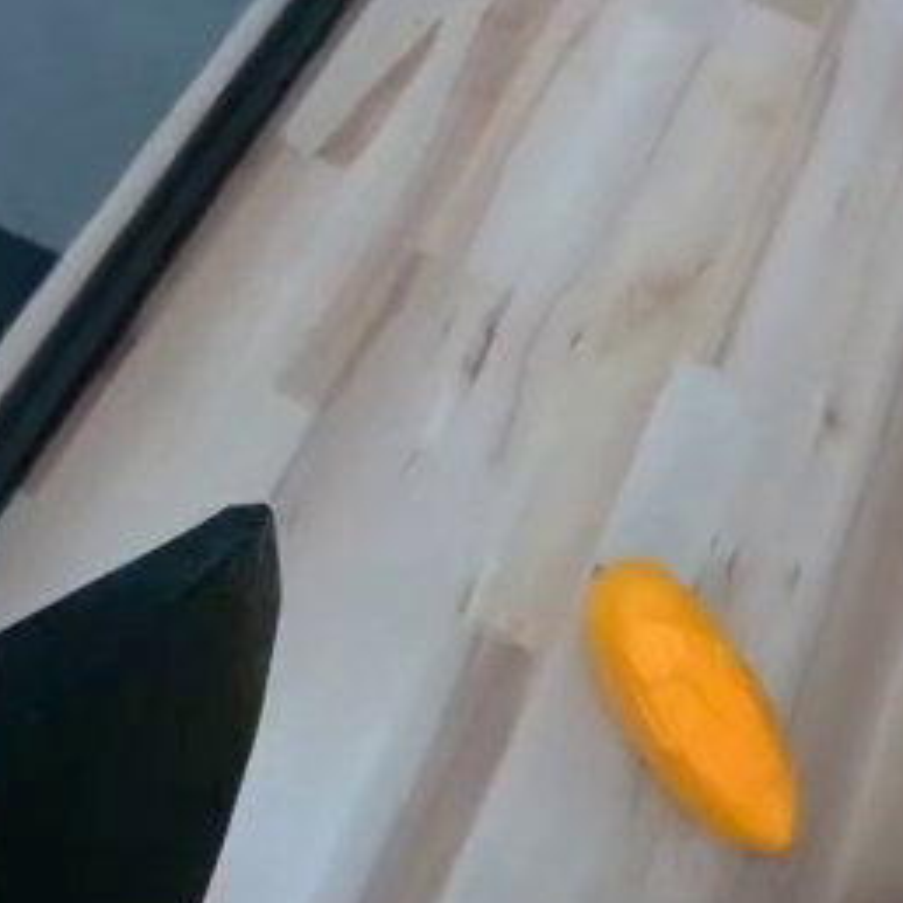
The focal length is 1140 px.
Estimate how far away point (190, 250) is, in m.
0.528
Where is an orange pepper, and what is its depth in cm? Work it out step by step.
Pixel: (687, 708)
Opposite edges: (596, 571), (790, 850)
Span in the image = √((790 − 596)² + (850 − 571)²) = 340 px
Actual span ≈ 11.9 cm
Depth = focal length × actual span / span in the image = 1140 × 11.9 / 340 = 39.9 cm
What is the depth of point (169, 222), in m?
0.524
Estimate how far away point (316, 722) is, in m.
0.441
